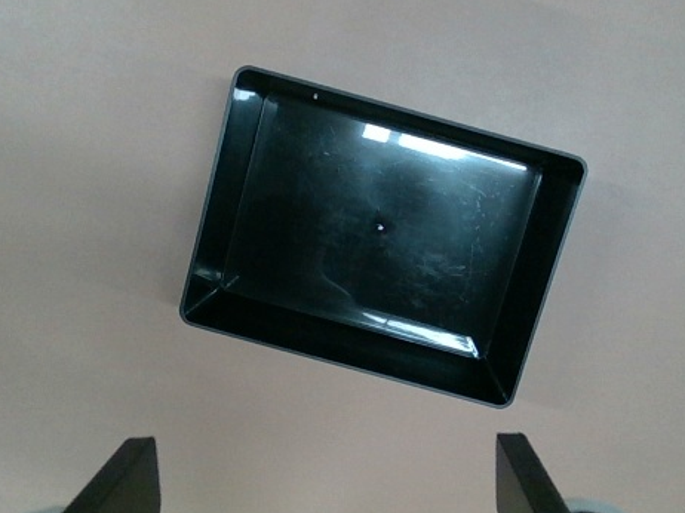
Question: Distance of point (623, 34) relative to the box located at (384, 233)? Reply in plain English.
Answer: That's roughly 31.3 centimeters.

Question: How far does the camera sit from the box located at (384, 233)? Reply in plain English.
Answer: I'd estimate 60.7 centimeters.

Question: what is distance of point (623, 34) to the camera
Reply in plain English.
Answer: I'd estimate 55.3 centimeters.

